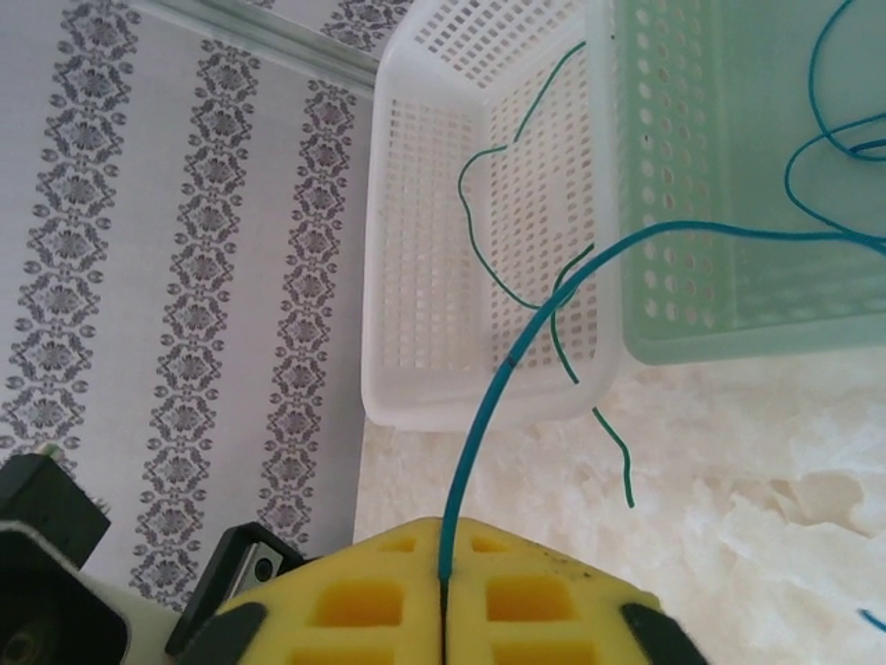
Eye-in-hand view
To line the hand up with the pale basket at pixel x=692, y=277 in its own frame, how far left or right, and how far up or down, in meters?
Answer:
right by 0.131 m, down by 0.022 m
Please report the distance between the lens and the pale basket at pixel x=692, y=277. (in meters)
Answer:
around 0.284 m
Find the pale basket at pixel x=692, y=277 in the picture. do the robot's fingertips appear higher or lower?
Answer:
lower
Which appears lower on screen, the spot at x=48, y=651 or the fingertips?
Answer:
the spot at x=48, y=651
